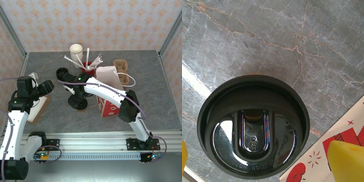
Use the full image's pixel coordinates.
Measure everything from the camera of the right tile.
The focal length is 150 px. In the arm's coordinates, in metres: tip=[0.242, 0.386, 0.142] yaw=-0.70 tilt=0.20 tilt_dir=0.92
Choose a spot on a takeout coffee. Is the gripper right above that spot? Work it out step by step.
Takeout coffee: pixel (253, 126)
Where the gripper would land: (257, 132)
Gap right in the image ≈ -0.002 m
Gap up in the image ≈ 0.004 m
Image right, in the arm's axes = (cos(yaw), sin(yaw)) = (cos(-0.70), sin(-0.70)) = (0.765, -0.644)
Image up, in the arm's axes = (-sin(yaw), cos(yaw)) = (0.644, 0.765)
Move = gap right · image right + gap up · image up = -0.002 · (0.765, -0.644) + 0.004 · (0.644, 0.765) = (0.001, 0.004) m
Goal = tip + move = (0.242, 0.386) + (0.001, 0.004) = (0.243, 0.390) m
Length of the move = √(0.001² + 0.004²) = 0.004 m
Lined up (within 0.02 m)? 0.004 < 0.02, so yes
